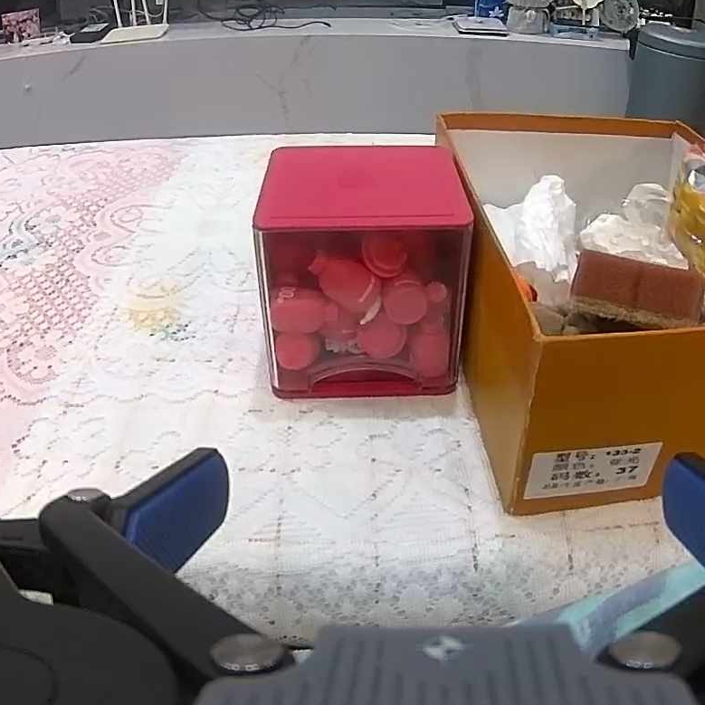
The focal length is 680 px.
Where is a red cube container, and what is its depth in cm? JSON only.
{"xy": [360, 234], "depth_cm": 35.1}
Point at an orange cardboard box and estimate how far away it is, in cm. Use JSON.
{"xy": [582, 418], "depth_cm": 29.1}
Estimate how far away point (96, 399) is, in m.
0.372
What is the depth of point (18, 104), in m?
1.687
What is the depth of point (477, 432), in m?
0.376
